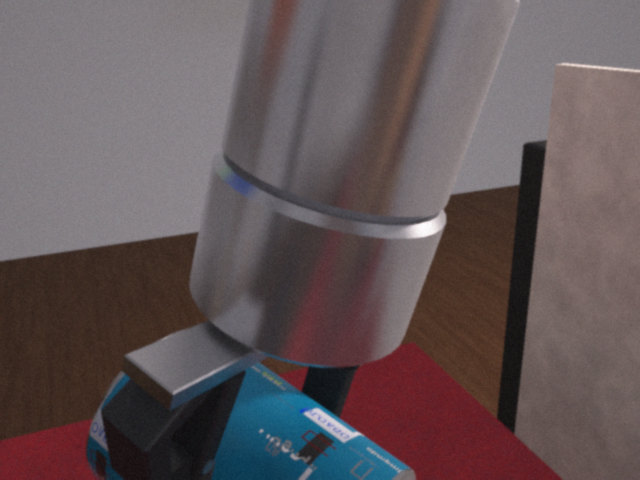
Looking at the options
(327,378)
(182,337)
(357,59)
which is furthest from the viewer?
(327,378)

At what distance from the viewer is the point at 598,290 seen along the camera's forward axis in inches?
35.34

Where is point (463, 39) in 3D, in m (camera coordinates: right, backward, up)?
(0.033, -0.140, 0.046)

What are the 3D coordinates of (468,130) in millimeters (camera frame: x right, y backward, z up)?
(39, -161, 29)

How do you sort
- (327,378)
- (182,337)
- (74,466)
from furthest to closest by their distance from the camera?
(74,466)
(327,378)
(182,337)

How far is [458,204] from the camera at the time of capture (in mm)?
4403

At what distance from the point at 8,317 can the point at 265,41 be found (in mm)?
3148

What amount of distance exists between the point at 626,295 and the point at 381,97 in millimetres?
830

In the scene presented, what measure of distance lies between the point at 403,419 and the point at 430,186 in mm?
675

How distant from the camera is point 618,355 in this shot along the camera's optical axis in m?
0.88

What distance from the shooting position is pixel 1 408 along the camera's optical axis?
222.5 centimetres

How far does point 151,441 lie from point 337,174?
81 millimetres

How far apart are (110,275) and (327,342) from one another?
3381 mm

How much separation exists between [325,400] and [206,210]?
0.373 ft

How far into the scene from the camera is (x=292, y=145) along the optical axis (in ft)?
0.49

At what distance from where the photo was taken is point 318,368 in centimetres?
25.3

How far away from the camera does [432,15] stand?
0.14 metres

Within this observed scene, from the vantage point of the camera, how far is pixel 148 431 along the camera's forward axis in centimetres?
15.4

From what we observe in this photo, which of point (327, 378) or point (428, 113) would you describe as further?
point (327, 378)

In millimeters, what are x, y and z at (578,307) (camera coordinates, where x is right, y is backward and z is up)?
(400, -941, -105)

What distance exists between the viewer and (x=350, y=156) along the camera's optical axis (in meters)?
0.15

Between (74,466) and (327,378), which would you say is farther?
(74,466)
